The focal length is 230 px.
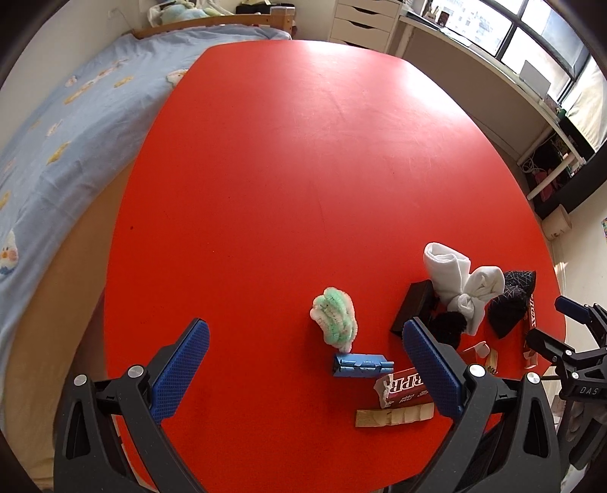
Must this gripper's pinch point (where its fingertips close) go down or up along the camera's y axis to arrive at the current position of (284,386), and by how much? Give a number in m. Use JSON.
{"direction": "down", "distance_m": 0.042}

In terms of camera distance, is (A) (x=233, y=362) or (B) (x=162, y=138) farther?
(B) (x=162, y=138)

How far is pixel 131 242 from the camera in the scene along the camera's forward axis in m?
0.14

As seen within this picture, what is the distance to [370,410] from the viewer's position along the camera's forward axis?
0.387 ft

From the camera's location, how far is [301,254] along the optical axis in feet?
0.52

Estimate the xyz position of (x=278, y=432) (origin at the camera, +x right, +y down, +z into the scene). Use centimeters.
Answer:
(-1.7, 10.5, 11.0)

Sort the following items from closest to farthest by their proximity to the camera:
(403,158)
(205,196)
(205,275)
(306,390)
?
(306,390), (205,275), (205,196), (403,158)

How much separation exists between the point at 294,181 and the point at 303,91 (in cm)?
17.0

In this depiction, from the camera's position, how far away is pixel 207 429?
0.341ft

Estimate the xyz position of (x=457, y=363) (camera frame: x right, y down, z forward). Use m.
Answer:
(0.058, 0.041, 0.069)

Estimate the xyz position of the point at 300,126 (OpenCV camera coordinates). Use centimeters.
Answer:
(-0.6, -13.7, 21.7)

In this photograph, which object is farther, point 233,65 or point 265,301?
point 233,65

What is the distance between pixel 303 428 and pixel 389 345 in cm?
7.7

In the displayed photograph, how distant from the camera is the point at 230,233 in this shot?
0.16 m

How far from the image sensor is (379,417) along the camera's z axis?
115 millimetres

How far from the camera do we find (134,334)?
0.391 feet

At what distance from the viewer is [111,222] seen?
15.06 inches

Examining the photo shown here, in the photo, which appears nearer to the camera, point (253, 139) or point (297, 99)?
point (253, 139)

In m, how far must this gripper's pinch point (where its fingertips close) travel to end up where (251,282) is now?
0.04

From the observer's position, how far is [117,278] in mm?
131

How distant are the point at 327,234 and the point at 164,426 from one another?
176 millimetres

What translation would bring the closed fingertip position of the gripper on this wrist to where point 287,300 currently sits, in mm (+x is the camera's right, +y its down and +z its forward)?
(-12, -8, 14)

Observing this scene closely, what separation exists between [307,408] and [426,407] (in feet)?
0.27

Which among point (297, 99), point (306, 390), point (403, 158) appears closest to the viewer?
point (306, 390)

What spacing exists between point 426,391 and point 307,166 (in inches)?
7.85

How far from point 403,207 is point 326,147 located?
9.1 centimetres

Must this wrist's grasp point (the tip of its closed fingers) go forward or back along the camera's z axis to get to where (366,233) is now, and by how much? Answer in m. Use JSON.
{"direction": "forward", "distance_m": 0.041}
